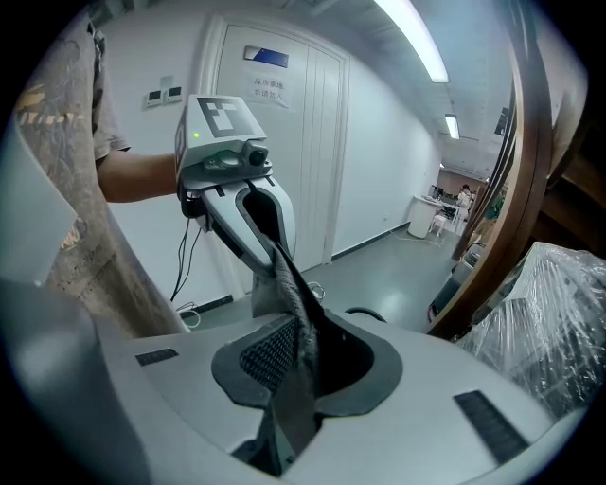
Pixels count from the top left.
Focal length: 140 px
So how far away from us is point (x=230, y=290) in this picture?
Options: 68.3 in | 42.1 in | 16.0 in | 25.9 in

42.1 in

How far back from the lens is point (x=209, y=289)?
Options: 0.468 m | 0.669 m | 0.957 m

0.957 m

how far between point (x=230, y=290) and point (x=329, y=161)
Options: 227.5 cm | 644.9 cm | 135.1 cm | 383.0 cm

135.1 cm

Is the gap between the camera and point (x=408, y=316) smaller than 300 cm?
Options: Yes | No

Yes

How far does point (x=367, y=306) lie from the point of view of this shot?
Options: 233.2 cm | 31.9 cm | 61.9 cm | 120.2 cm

120.2 cm

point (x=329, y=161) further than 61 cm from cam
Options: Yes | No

Yes

